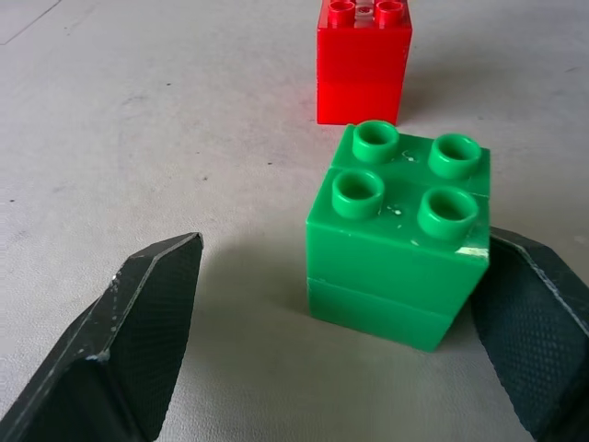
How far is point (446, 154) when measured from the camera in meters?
0.080

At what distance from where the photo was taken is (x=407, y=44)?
12.1 centimetres

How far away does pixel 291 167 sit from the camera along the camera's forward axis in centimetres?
13.2

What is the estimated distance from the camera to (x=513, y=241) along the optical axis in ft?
0.253

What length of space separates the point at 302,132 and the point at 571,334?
11.0cm

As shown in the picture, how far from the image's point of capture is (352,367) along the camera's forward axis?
0.087 m

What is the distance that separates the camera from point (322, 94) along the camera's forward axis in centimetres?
13.6

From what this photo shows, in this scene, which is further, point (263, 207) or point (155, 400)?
point (263, 207)

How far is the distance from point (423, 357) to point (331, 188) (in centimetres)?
4.8

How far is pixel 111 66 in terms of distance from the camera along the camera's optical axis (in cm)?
18.5

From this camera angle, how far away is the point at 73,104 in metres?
0.165

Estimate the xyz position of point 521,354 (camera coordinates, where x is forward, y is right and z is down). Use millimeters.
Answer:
(70, 44, 26)

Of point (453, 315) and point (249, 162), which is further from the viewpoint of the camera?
point (249, 162)

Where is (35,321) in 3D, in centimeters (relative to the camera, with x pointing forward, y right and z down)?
(9.8, -7.2, 2.7)

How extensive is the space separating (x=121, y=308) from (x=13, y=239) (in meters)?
0.083

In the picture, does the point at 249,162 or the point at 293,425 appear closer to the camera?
the point at 293,425

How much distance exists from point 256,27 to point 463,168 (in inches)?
6.76

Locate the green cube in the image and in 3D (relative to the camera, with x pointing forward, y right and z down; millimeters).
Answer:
(397, 239), at (68, 19, 3)
